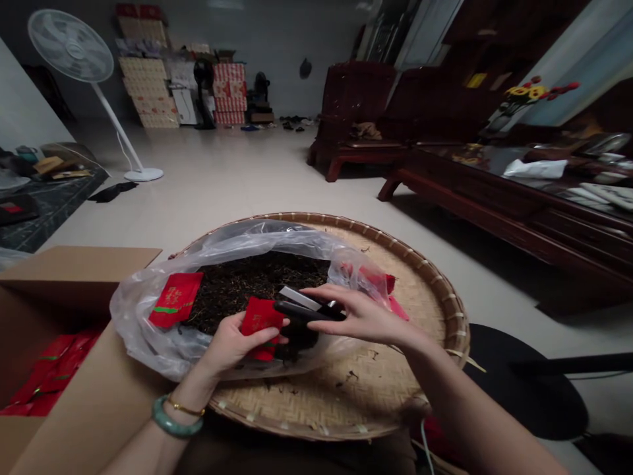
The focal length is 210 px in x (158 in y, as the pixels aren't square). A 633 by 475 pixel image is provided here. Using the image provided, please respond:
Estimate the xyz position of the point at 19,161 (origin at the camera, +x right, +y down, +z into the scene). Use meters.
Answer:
(-2.122, -0.739, 1.029)

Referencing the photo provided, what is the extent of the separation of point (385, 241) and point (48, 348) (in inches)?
46.36

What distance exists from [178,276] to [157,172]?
197.2 centimetres

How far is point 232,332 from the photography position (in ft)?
0.882

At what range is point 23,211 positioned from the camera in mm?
809

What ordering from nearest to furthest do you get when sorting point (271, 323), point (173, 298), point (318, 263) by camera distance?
point (271, 323) < point (173, 298) < point (318, 263)

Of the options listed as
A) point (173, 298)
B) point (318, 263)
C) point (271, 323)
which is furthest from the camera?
point (318, 263)

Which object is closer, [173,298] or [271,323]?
[271,323]

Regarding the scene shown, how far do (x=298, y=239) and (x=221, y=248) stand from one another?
0.176m

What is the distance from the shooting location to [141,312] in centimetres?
30.6

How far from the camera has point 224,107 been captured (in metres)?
3.452

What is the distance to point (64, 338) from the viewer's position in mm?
525

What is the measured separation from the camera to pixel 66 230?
39.95 inches

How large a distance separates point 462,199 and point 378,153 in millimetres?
996

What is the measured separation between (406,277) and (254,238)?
0.458 m

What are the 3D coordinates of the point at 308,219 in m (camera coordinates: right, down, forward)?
(-0.033, -0.084, 0.752)

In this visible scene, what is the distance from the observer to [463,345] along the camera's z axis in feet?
1.436

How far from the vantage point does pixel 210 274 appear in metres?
0.404

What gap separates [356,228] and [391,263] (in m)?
0.183

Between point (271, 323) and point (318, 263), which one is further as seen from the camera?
point (318, 263)

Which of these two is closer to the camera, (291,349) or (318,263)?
(291,349)

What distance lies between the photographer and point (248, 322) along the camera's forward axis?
0.905 feet

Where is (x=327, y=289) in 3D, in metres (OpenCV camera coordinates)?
(0.013, 0.097, 0.300)
